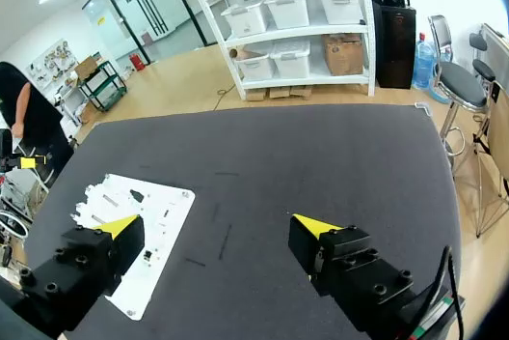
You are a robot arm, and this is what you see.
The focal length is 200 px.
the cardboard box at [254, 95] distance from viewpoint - 64.5 in.
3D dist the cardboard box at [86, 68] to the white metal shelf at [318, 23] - 125.1 in.
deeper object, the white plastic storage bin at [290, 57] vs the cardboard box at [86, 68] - The cardboard box.
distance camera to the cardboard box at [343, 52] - 43.5 in.
